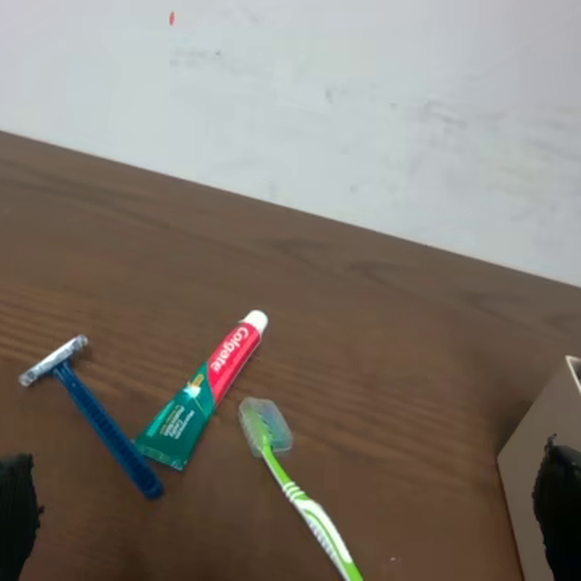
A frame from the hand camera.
<question>If the toothpaste tube switched sides relative to the gripper, would it end up on the camera's right?
A) yes
B) no</question>
<answer>A</answer>
<question>Should a person facing the camera turn right to look at the toothpaste tube?
A) yes
B) no</question>
<answer>A</answer>
